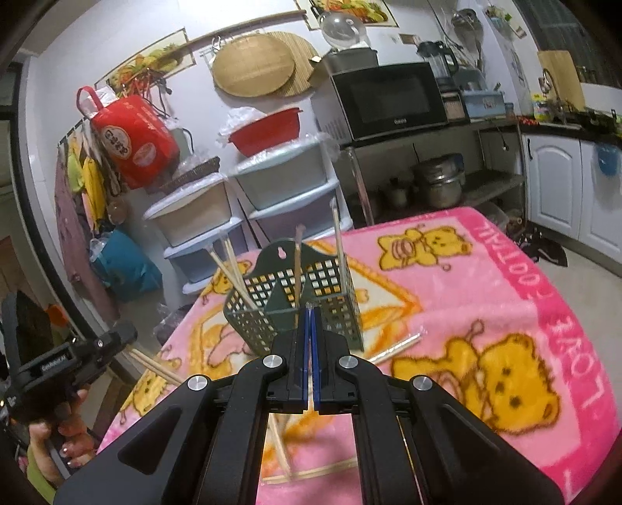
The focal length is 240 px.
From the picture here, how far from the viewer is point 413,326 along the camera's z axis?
0.301 m

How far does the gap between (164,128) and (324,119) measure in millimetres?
685

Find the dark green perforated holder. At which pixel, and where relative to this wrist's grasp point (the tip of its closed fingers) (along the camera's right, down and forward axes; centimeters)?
(331, 307), offset (2.6, 2.6, 15.2)

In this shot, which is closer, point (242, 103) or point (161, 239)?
point (161, 239)

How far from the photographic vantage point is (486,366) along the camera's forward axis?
0.202 meters

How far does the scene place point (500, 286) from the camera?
29.3 cm

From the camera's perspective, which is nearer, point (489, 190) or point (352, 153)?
point (352, 153)

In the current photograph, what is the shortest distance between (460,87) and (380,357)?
1321 millimetres

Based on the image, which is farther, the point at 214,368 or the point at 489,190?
the point at 489,190

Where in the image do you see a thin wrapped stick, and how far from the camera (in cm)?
(280,444), 20.8 cm

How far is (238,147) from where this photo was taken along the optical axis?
787mm

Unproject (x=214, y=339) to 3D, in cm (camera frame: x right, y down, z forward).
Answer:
(-19.4, 17.3, 44.3)

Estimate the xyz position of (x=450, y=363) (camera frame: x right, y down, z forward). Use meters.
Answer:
(0.174, 0.133, 0.233)

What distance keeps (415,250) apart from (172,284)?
3.850ft

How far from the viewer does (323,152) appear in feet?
2.500

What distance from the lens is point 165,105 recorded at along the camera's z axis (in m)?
0.817

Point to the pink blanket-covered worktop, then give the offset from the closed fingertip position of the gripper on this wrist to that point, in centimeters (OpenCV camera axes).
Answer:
[486, 303], offset (26.3, 3.5, 14.7)

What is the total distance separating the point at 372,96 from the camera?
2.176 ft

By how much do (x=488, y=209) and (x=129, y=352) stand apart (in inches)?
57.38

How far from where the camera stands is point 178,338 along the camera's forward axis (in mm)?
482
